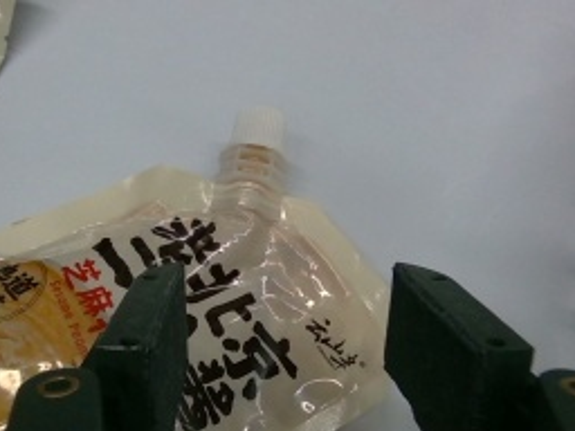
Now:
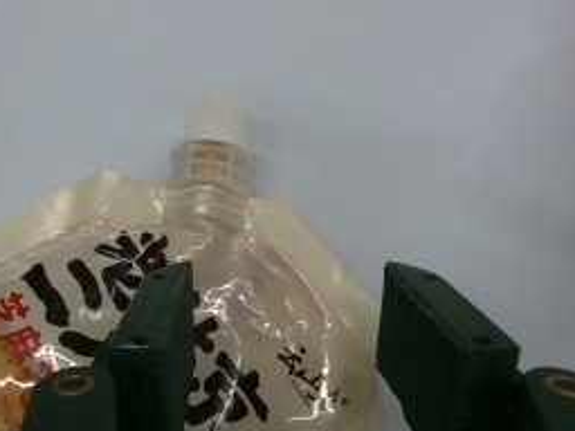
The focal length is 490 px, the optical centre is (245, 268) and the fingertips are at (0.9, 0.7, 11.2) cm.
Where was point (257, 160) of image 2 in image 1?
[289, 166]
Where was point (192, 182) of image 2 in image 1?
[237, 179]
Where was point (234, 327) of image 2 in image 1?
[268, 301]
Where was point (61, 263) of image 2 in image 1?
[125, 239]
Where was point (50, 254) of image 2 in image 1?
[115, 231]
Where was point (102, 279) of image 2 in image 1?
[158, 254]
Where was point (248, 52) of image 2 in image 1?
[283, 75]
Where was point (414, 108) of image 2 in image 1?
[424, 132]
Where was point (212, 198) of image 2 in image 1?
[253, 193]
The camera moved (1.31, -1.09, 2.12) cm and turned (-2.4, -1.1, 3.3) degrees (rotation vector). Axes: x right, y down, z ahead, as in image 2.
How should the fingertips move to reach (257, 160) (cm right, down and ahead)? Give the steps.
Match in image 1: (289, 166)
Lens distortion: small
Corrected for the turn = (289, 166) rotated by (2.4, 1.1, -3.3) degrees = (292, 142)
Shift in x = 292 - 257 = 35 px
Pixels from centre = 292 - 245 = 47 px
Depth = (focal length * move right - pixels from centre * move ahead) / shift = (490 * 1.31 - 47 * 2.12) / 35 = (641.9 - 99.64) / 35 = 542.26 / 35 = 15.5 cm
Right of the camera = (x - centre x) * depth / focal length = (257 - 245) * 15.5 / 490 = 0.4 cm
Down from the camera = (y - centre y) * depth / focal length = (160 - 268) * 15.5 / 490 = -3.4 cm
Offset = (right, down, depth) - fingertips = (0.4, -3.4, 15.5) - (0.9, 0.7, 11.2) = (-0.5, -4.1, 4.3) cm
Is that point where the fingertips would close? no
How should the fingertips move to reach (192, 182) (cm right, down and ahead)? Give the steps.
Match in image 1: (237, 179)
Lens distortion: small
Corrected for the turn = (237, 179) rotated by (2.4, 1.1, -3.3) degrees = (241, 158)
Shift in x = 241 - 192 = 49 px
Pixels from centre = 241 - 245 = -4 px
Depth = (focal length * move right - pixels from centre * move ahead) / shift = (490 * 1.31 - (-4) * 2.12) / 49 = (641.9 - (-8.48)) / 49 = 650.38 / 49 = 13.3 cm
Right of the camera = (x - centre x) * depth / focal length = (192 - 245) * 13.3 / 490 = -1.4 cm
Down from the camera = (y - centre y) * depth / focal length = (182 - 268) * 13.3 / 490 = -2.3 cm
Offset = (right, down, depth) - fingertips = (-1.4, -2.3, 13.3) - (0.9, 0.7, 11.2) = (-2.3, -3.0, 2.1) cm
Is that point where the fingertips would close? no
